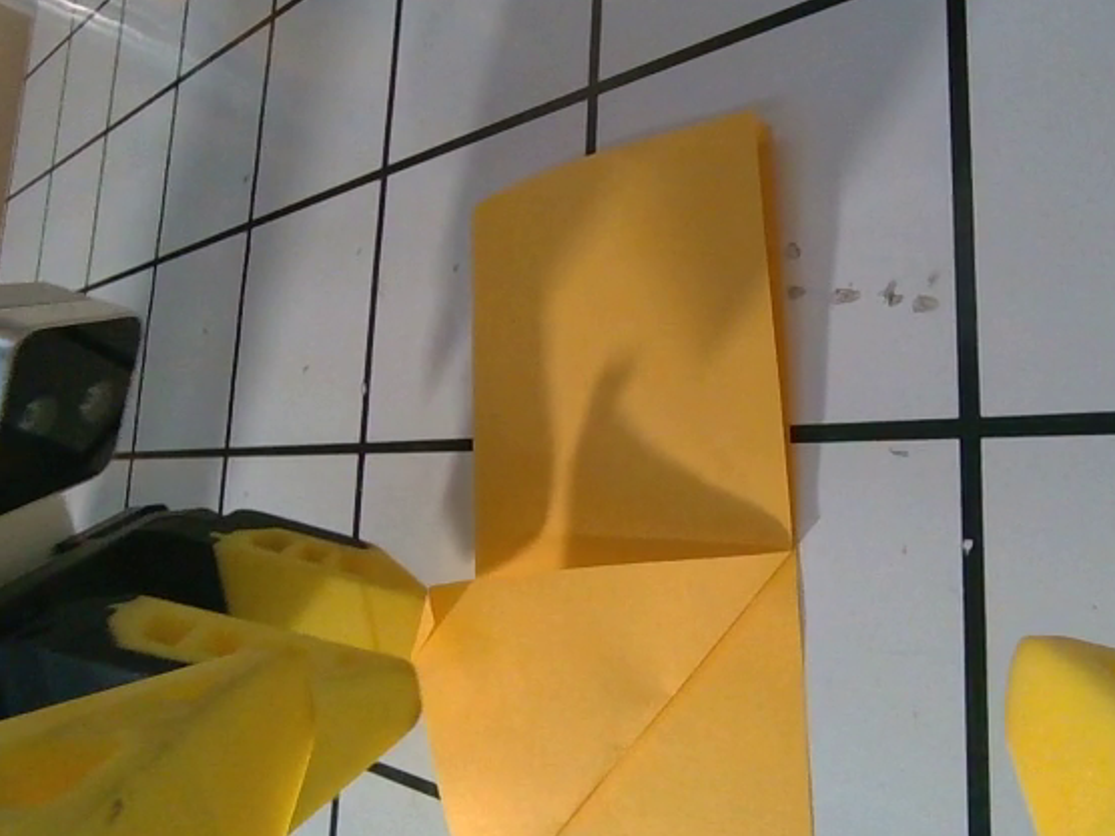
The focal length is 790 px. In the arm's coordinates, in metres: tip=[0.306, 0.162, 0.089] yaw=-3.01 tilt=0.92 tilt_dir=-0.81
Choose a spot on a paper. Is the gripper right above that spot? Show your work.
Paper: pixel (616, 672)
Going straight down, the gripper lands at: (898, 644)
Gap right in the picture: about -0.067 m
Gap up in the picture: about -0.008 m
Picture right, in the arm's axes = (cos(yaw), sin(yaw)) = (cos(-3.01), sin(-3.01)) = (-0.991, -0.131)
Picture up, in the arm's axes = (-sin(yaw), cos(yaw)) = (0.131, -0.991)
Move = gap right * picture right + gap up * picture up = -0.067 * (-0.991, -0.131) + (-0.008) * (0.131, -0.991) = (0.065, 0.017) m
New position = tip + move = (0.306, 0.162) + (0.065, 0.017) = (0.371, 0.179) m
Distance to move = sqrt(0.065^2 + 0.017^2) = 0.067 m
Lined up (within 0.02 m)? 0.067 >= 0.02, so no
